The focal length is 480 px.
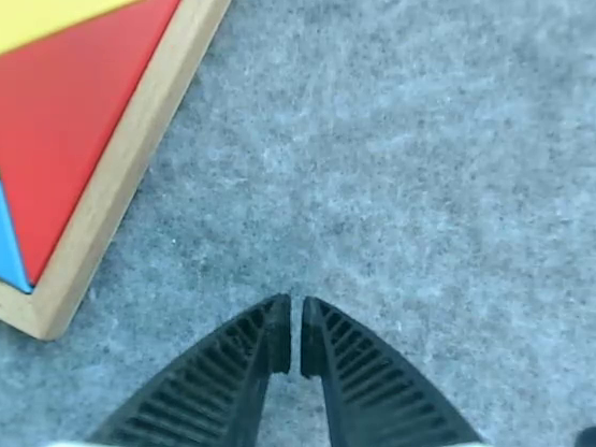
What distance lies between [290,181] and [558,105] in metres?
0.081

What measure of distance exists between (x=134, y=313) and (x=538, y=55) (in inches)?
5.49

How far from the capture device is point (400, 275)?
0.136 metres

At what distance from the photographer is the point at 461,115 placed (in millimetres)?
139

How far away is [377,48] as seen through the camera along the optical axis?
0.145m

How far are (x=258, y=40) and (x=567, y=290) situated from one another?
0.116 m

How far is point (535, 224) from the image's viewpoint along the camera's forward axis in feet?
0.438

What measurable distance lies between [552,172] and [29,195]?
0.485ft

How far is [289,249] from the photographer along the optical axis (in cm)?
14.0

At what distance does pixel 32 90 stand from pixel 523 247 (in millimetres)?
147

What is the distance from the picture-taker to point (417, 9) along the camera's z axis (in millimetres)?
145

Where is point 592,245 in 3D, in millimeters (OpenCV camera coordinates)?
(82, 6, 131)

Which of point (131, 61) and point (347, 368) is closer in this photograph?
point (347, 368)

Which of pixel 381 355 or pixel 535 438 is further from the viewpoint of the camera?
pixel 535 438

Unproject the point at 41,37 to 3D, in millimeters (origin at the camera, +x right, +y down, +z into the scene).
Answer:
(-75, -55, 146)

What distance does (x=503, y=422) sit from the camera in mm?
128

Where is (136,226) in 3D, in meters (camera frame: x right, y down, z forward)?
(-0.048, 0.001, 0.146)

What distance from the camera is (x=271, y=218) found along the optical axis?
5.59 inches

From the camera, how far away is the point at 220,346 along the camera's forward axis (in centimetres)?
10.6

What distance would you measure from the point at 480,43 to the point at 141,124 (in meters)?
0.102
